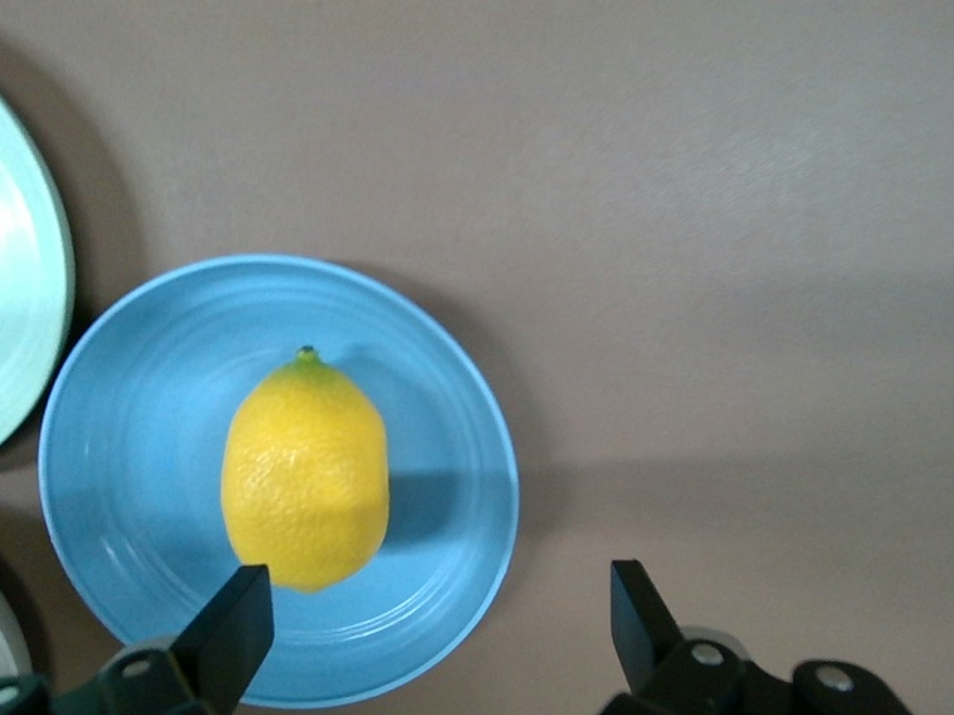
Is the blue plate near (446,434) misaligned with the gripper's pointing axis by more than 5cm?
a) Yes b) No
b)
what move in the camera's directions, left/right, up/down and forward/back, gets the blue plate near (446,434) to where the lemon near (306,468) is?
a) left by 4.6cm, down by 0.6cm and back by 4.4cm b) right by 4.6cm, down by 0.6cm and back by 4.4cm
a)
